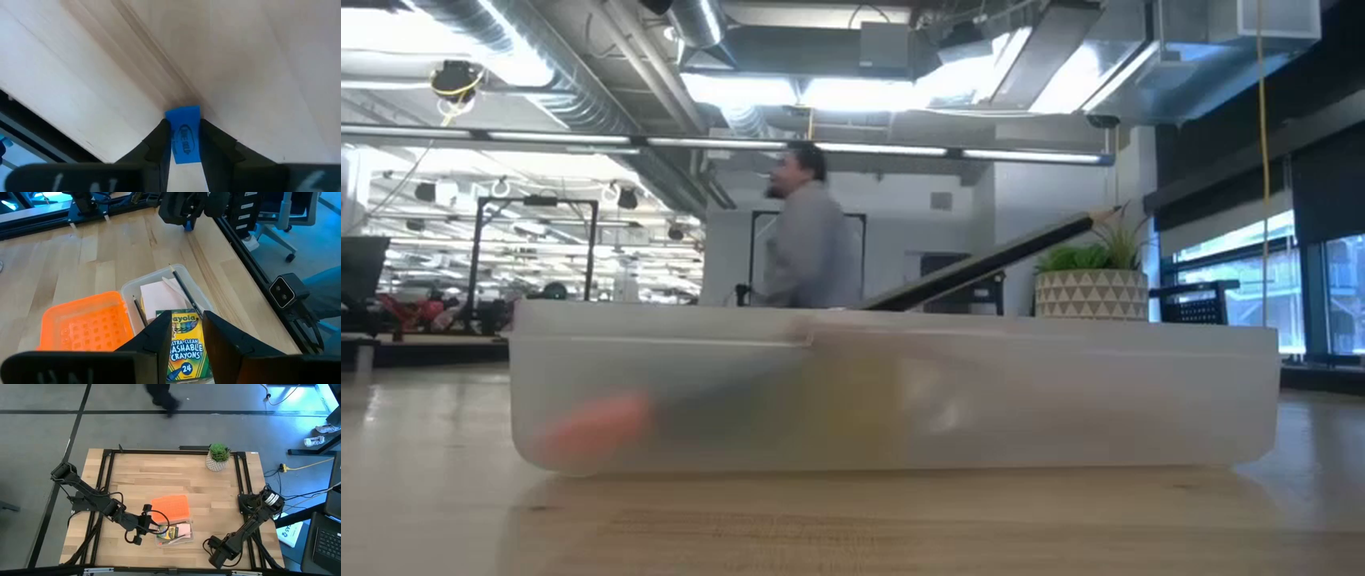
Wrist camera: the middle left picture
the green-and-yellow crayon box located at (185, 346) offset from fingertips along pointing direction - 110 mm.
gripper line to the green-and-yellow crayon box located at (185, 346), vertical (wrist cam) - Down 107 mm.
